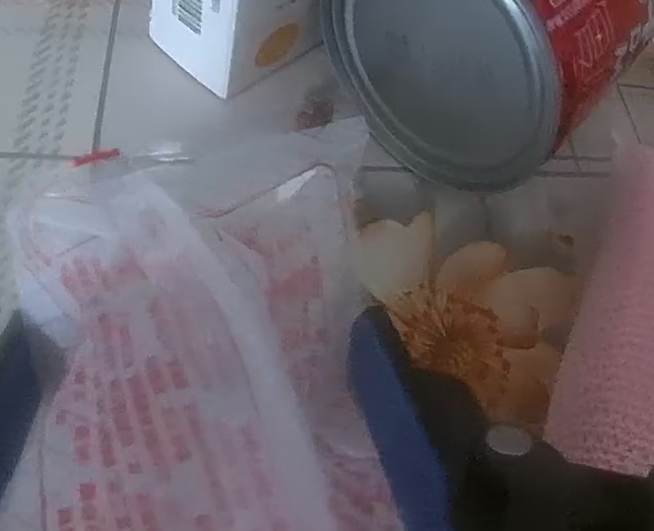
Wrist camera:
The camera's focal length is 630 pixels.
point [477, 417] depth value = 9.0 centimeters
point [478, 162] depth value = 13.5 centimeters
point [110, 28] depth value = 15.4 centimeters
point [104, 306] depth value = 11.4 centimeters
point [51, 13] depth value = 15.2 centimeters
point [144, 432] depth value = 10.7 centimeters
